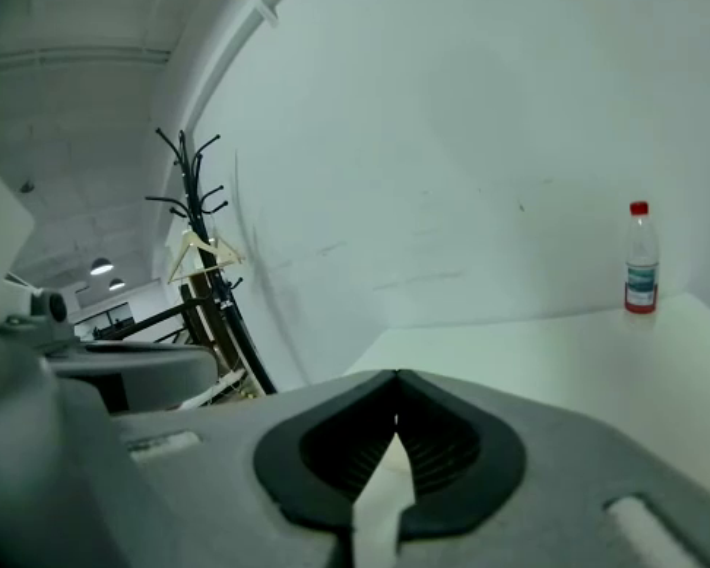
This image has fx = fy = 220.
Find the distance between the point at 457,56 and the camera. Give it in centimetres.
29.9

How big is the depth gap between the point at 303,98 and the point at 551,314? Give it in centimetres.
21.1

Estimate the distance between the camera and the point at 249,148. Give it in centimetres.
86.0

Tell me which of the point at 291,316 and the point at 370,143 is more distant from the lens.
point at 291,316

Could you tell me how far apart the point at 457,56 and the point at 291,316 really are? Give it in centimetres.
110.8

